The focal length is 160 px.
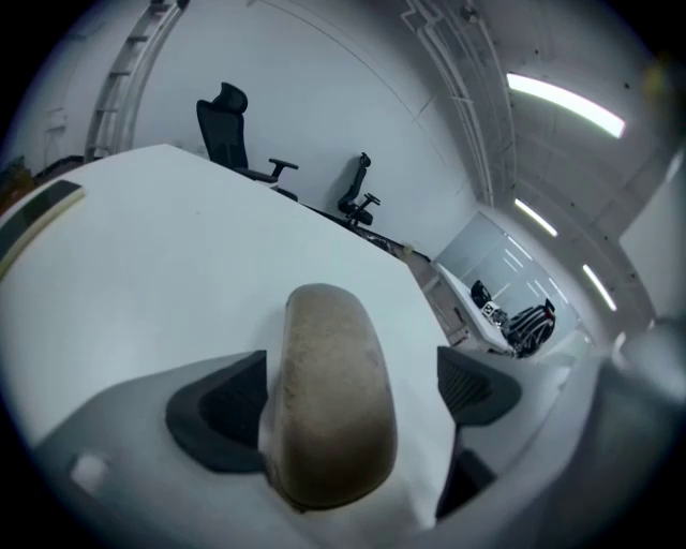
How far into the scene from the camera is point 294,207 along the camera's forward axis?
328 mm

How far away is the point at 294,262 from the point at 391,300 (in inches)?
7.49

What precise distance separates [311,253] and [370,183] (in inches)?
96.91

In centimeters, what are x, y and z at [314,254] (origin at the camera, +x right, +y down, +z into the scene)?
(-5.8, -2.9, 25.8)

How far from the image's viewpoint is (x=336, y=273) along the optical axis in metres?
0.257

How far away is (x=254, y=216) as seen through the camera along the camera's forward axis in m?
0.230

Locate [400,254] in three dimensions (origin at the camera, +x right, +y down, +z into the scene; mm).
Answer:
(1047, -370, 3282)

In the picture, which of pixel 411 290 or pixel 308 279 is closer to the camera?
pixel 308 279

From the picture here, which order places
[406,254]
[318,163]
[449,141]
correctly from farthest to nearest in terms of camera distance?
[406,254] → [449,141] → [318,163]

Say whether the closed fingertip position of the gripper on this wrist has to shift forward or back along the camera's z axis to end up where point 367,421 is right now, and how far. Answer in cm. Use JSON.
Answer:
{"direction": "back", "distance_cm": 2.6}

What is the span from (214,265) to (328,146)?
217.4 cm

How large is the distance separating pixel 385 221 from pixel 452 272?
280.7cm

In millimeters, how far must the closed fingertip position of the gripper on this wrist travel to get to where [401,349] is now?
144

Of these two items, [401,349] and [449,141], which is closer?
[401,349]

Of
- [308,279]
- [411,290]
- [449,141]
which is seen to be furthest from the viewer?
[449,141]

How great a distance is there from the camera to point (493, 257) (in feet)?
11.303

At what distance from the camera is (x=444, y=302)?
2.688m

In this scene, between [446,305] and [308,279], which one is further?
[446,305]

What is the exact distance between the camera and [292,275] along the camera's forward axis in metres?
0.200

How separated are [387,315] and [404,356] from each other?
71mm

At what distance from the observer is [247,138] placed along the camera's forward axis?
1.239 meters

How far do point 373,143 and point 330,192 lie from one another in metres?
0.908

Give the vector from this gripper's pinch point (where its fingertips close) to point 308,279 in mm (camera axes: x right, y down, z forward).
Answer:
(-65, -44, 103)

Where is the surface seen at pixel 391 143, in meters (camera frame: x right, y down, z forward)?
(0.586, -1.835, 1.892)

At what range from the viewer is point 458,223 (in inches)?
155.57

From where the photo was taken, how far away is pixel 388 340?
0.722 feet

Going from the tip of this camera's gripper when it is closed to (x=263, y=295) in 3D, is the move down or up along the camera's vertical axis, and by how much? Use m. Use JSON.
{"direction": "up", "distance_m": 0.029}
